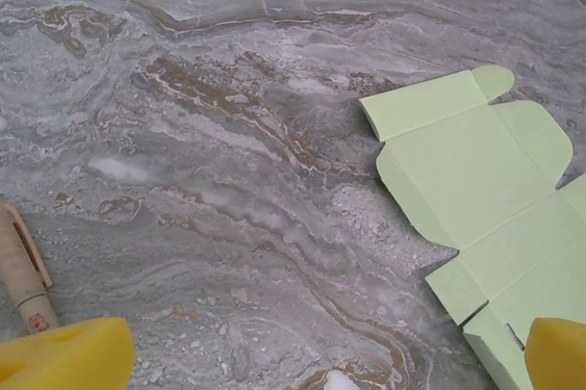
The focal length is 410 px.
Prompt: Where's the thin tan stick relative to the claw, left or right?
Response: Left.

Prompt: the depth at the thin tan stick? No need to be exact.
Response: Around 0.20 m.

Prompt: Along the gripper's pointing direction, how far is the fingertip plane from the sheet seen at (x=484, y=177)? No need to be exact.
Response: Around 0.25 m.

Prompt: The sheet on the left side of the tool?
Response: No.

